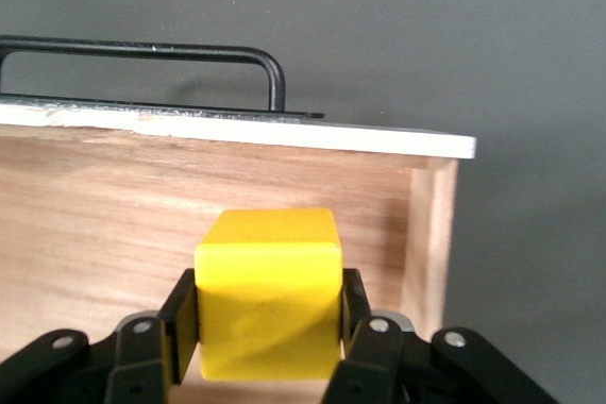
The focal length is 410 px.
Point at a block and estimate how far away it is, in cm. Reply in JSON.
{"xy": [267, 265], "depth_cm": 13.8}
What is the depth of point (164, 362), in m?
0.102
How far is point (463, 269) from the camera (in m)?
0.351
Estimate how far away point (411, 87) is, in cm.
33.5
